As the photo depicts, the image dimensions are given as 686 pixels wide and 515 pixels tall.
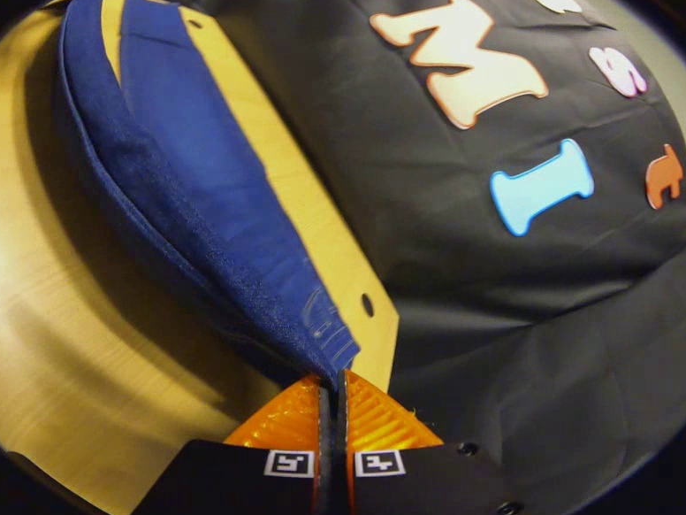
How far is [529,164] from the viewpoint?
48.6 cm

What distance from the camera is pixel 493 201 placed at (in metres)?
0.542

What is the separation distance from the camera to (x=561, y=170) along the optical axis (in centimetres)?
47.0

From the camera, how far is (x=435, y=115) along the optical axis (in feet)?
1.575

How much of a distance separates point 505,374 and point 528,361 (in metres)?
0.079

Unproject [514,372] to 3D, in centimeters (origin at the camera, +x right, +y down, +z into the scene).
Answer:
(48.4, 36.8, 62.9)

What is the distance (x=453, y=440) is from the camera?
1.834 ft

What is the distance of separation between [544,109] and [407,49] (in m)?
0.331

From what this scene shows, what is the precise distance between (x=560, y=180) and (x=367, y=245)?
1.675ft

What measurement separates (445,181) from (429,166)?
0.162 feet

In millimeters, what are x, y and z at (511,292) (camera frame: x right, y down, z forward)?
(463, 111, 674)

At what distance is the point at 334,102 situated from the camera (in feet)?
1.667

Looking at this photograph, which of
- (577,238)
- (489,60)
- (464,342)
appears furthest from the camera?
(464,342)

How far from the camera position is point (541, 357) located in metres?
0.605

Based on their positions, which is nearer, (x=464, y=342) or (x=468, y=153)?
(x=468, y=153)

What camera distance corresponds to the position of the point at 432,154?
1.714ft

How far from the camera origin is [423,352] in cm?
82.0

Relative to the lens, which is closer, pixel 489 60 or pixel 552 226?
pixel 489 60

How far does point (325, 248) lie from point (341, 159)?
22.9 centimetres

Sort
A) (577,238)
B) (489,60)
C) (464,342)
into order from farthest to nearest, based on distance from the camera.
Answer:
1. (464,342)
2. (577,238)
3. (489,60)

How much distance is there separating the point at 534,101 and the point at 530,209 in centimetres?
28.2

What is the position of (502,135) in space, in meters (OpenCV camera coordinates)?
(0.337, -0.285, 0.472)
